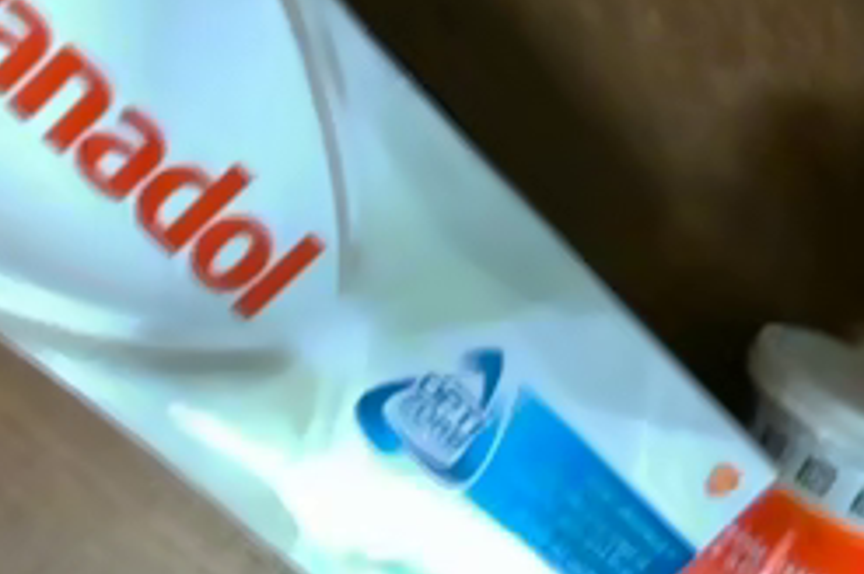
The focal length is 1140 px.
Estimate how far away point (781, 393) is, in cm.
14.8
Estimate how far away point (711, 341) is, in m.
0.168
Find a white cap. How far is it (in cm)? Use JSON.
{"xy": [830, 383], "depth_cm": 14.7}
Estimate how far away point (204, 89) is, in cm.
11.6
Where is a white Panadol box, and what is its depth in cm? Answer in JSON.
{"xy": [54, 75], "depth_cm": 11.3}
